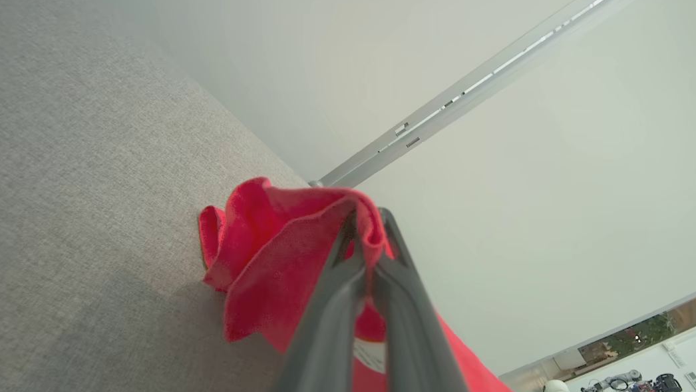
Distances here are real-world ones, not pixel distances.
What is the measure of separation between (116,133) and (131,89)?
0.06m

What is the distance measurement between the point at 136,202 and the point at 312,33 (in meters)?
0.52

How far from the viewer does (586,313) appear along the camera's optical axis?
112.7 cm

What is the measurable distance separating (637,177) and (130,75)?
114.7 cm

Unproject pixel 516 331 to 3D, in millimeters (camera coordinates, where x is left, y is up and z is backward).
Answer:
(-627, -502, -1163)

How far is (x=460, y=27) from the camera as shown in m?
0.63

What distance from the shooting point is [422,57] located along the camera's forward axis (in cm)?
66.3

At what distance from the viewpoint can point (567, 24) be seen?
25.51 inches

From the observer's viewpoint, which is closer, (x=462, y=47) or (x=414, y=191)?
(x=462, y=47)

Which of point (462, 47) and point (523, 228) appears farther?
point (523, 228)

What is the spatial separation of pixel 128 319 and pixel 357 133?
0.63 meters

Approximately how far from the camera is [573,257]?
98.9 centimetres

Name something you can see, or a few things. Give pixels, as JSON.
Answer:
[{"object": "garment", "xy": [265, 264]}]

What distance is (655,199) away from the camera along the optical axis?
89.1cm

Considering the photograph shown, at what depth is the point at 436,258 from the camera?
977 millimetres

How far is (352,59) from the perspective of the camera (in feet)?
2.16

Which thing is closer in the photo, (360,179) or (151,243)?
(151,243)

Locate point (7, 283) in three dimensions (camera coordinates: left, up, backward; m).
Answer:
(0.158, -0.041, -0.147)
